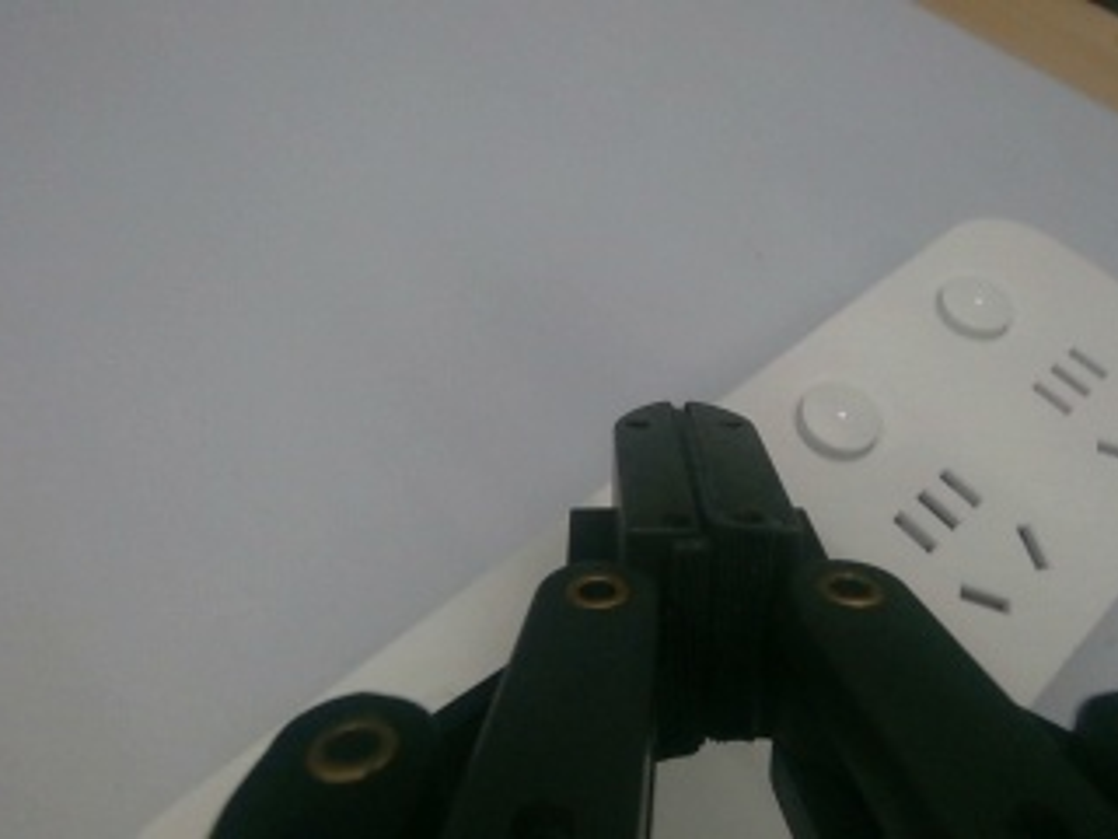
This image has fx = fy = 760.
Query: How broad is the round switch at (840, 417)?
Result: 1.5 cm
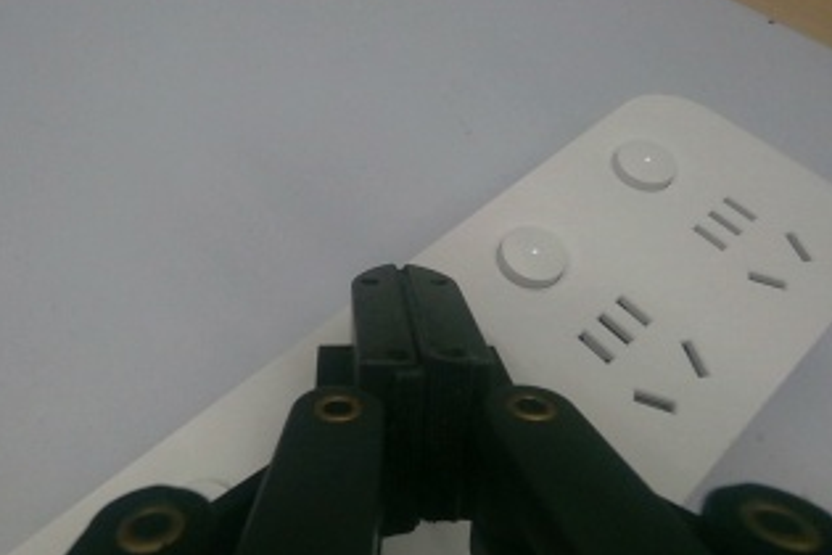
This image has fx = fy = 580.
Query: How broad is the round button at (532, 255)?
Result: 1.5 cm
